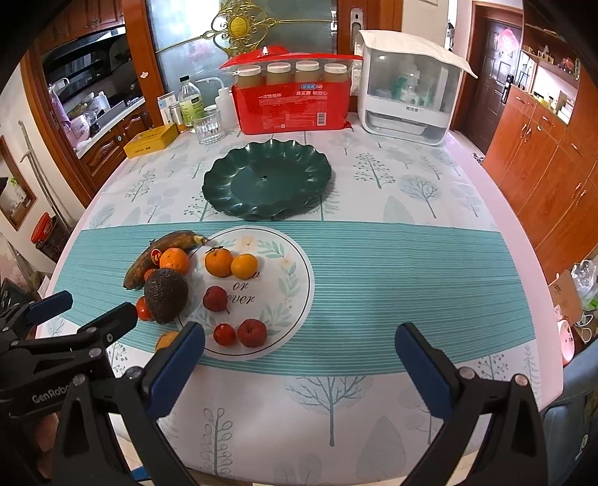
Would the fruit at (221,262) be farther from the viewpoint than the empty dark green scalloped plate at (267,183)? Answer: no
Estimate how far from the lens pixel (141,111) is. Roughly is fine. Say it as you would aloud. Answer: one hundred twenty-seven centimetres
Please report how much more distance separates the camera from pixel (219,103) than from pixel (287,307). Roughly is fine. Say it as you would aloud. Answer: twenty-four centimetres
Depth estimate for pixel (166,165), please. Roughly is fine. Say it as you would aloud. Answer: fifty centimetres
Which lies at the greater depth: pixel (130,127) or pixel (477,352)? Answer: pixel (130,127)
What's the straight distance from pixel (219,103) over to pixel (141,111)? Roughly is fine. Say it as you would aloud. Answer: one hundred fifty-four centimetres
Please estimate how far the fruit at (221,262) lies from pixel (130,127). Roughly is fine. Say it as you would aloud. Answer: one hundred eighty-three centimetres
